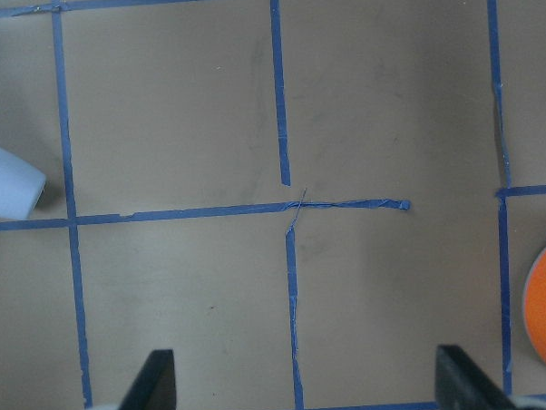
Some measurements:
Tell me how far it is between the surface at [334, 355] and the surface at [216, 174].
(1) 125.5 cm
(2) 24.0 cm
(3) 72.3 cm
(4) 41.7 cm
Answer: (2) 24.0 cm
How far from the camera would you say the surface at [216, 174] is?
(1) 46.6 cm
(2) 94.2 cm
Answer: (1) 46.6 cm
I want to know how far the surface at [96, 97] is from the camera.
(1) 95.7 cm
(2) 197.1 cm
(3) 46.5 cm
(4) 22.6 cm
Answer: (3) 46.5 cm
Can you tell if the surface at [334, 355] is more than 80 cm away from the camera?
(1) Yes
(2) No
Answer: (2) No
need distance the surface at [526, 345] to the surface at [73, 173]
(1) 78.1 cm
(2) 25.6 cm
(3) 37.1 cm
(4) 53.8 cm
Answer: (4) 53.8 cm
